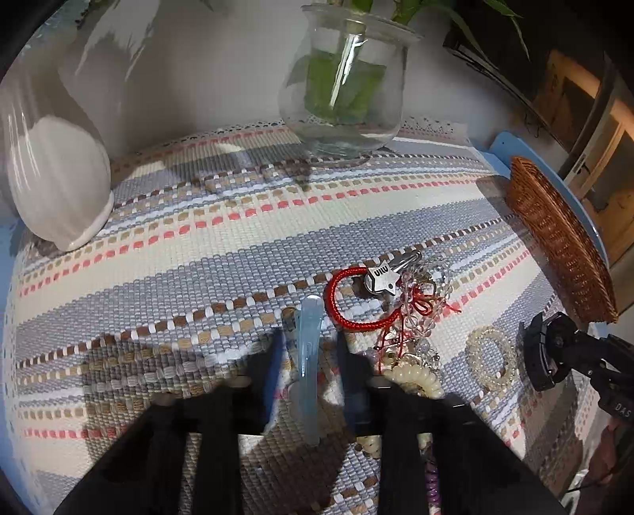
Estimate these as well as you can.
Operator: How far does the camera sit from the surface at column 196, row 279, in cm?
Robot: Approximately 14.1 centimetres
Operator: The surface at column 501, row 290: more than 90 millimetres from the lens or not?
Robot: Yep
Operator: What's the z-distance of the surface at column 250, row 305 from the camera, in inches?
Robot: Approximately 5.5 inches
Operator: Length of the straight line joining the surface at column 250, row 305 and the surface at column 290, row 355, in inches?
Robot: Approximately 1.5 inches
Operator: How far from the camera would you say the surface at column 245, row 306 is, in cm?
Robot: Approximately 13.8 centimetres
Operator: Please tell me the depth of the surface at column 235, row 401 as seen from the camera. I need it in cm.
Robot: Approximately 6.4 centimetres
